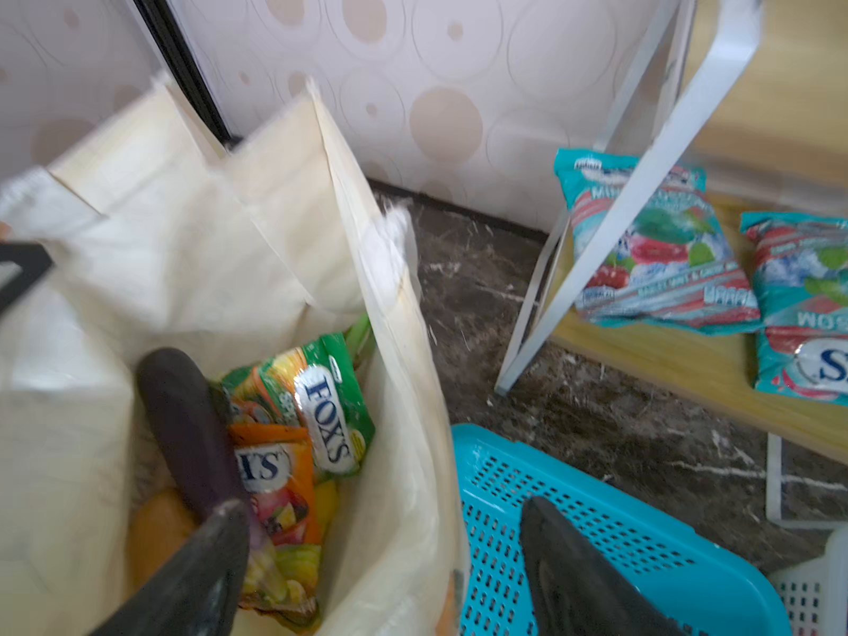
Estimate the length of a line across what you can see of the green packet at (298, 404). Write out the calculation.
Physical size ≈ 10.5 cm
Opposite edges: (279, 354), (326, 479)
Size in pixels = √((326 − 279)² + (479 − 354)²) = 134 px
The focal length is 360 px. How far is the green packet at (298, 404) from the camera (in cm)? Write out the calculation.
Distance = focal length × physical size ÷ size in pixels = 360 × 10.5 ÷ 134 = 28.2 cm
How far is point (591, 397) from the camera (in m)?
0.419
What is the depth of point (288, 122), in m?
0.178
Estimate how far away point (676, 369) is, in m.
0.264
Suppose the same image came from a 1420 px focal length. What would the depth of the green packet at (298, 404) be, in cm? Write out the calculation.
Distance = focal length × physical size ÷ size in pixels = 1420 × 10.5 ÷ 134 = 111.3 cm
